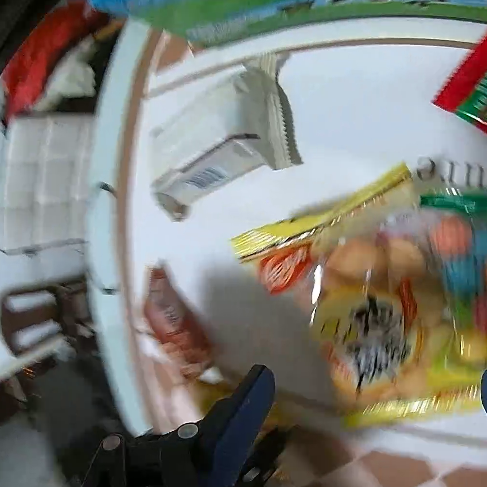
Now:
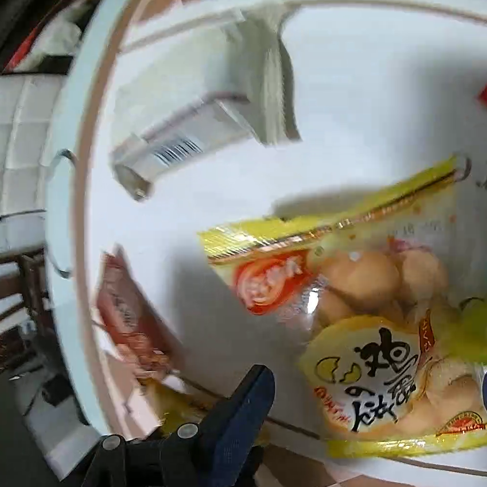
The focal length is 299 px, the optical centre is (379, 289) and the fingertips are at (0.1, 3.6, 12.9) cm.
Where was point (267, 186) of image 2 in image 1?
[280, 201]
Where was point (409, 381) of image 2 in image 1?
[399, 342]
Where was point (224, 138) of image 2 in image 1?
[244, 167]
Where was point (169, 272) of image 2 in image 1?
[207, 277]
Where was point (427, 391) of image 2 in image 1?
[420, 356]
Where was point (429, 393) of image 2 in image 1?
[422, 357]
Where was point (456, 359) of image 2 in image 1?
[444, 329]
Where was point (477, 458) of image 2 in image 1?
[479, 423]
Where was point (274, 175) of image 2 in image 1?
[285, 191]
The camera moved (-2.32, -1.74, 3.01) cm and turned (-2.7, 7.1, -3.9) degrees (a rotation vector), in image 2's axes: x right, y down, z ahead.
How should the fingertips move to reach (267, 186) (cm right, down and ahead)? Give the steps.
Same point in image 1: (280, 201)
Lens distortion: too large to triangulate
Estimated depth ≈ 13.4 cm
Right of the camera ≈ -5.6 cm
Down from the camera ≈ -5.0 cm
From the fingertips = (right, down, depth) - fingertips = (-5.6, -5.0, 13.4) - (0.1, 3.6, 12.9) = (-5.7, -8.6, 0.5) cm
Between the fingers? no
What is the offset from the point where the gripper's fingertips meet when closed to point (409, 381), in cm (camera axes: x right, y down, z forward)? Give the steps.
Same point in image 1: (399, 342)
Lens distortion: small
Corrected for the turn = (399, 342) rotated by (2.7, -7.1, 3.9) degrees = (359, 328)
Parallax in y = 328 - 381 = -53 px
Pixels from centre = 328 - 289 = 39 px
Depth = (focal length · move down - pixels from centre · move ahead) / parallax = (299 · (-1.74) - 39 · 3.01) / (-53) = (-520.26 - 117.39) / (-53) = -637.65 / (-53) = 12.0 cm
Right of the camera = (x - centre x) · depth / focal length = (409 - 379) · 12.0 / 299 = 1.2 cm
Down from the camera = (y - centre y) · depth / focal length = (381 - 289) · 12.0 / 299 = 3.7 cm
From the fingertips = (right, down, depth) - fingertips = (1.2, 3.7, 12.0) - (0.1, 3.6, 12.9) = (1.1, 0.1, -0.9) cm
Between the fingers? yes
